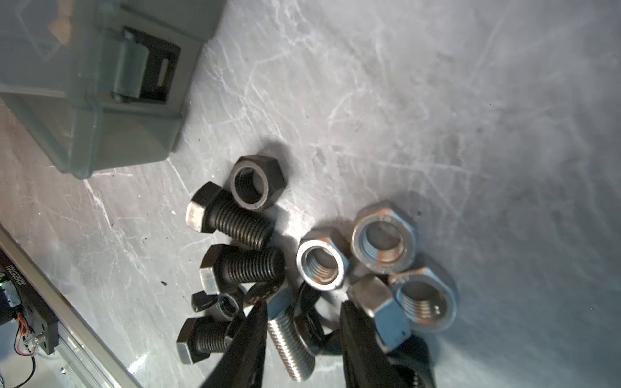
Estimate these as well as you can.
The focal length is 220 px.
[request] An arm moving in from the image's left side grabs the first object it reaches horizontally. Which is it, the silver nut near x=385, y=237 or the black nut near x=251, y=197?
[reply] the black nut
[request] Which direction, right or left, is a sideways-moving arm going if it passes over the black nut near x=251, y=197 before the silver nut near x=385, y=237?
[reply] right
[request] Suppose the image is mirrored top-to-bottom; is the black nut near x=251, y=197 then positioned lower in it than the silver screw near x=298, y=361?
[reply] yes
